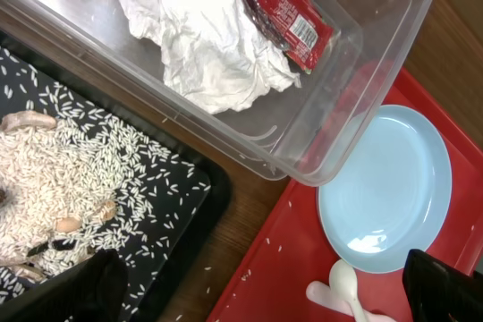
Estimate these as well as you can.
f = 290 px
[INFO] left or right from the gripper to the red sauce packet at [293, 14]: Right.
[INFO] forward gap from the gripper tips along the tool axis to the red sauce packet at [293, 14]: 0.22 metres.
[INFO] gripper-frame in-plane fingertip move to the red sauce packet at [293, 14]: Right 0.03 metres / up 0.08 metres.
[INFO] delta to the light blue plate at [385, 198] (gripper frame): Right 0.14 metres / down 0.11 metres / forward 0.21 metres.
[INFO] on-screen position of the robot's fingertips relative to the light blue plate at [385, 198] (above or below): Below.
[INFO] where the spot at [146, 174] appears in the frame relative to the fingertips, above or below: Above.
